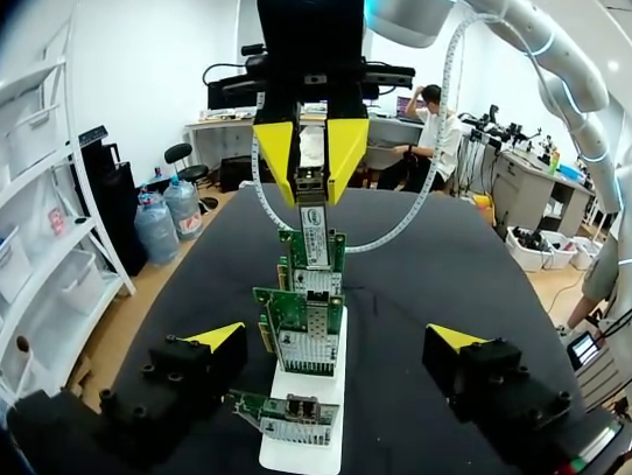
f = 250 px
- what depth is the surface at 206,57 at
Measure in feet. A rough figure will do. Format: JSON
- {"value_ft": 7}
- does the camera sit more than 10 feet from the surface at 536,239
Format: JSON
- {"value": false}
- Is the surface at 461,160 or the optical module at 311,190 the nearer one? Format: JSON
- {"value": "optical module at 311,190"}
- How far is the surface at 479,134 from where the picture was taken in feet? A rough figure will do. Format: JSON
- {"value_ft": 6}
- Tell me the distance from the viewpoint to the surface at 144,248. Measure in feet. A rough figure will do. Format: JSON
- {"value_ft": 5}
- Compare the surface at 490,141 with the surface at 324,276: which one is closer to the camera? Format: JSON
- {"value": "surface at 324,276"}
